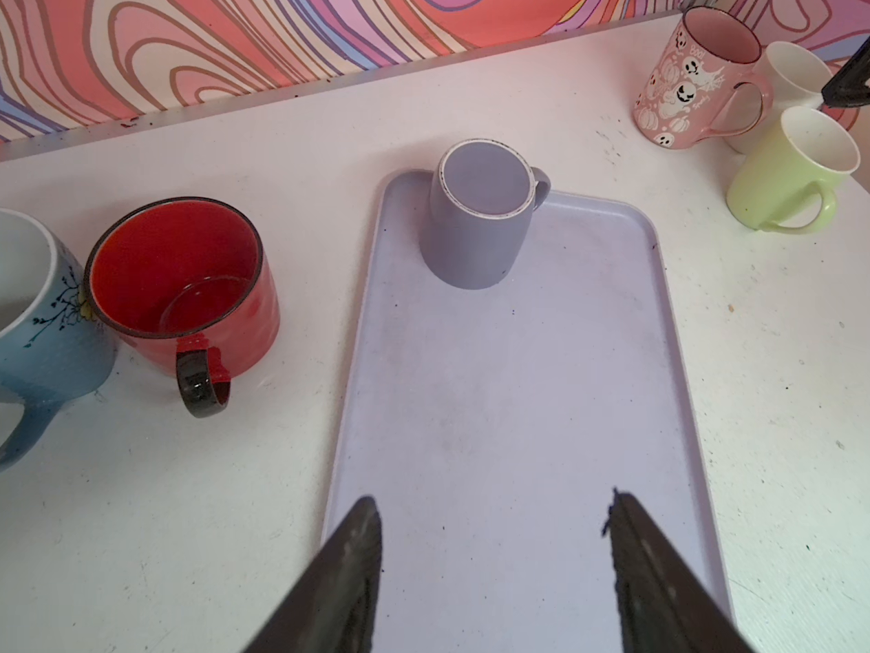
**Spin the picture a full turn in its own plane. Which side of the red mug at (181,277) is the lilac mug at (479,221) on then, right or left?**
right

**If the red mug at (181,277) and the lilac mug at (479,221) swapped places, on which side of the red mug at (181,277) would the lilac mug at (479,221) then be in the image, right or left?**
left

